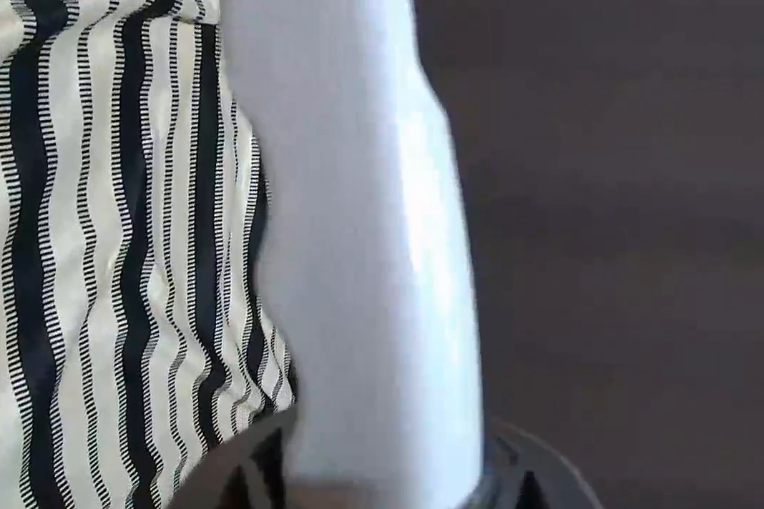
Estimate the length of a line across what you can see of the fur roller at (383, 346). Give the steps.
Real size ≈ 2.3 cm
Opposite edges: (293, 360), (478, 333)
Size in pixels = √((478 − 293)² + (360 − 333)²) = 187 px
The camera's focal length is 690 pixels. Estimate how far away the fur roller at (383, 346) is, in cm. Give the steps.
Depth = focal length × real size / size in pixels = 690 × 2.3 / 187 = 8.5 cm
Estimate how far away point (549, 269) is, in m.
1.086
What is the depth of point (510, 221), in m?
1.091
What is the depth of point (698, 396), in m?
1.047
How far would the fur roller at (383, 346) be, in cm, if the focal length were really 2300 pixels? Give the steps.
Depth = focal length × real size / size in pixels = 2300 × 2.3 / 187 = 28.3 cm
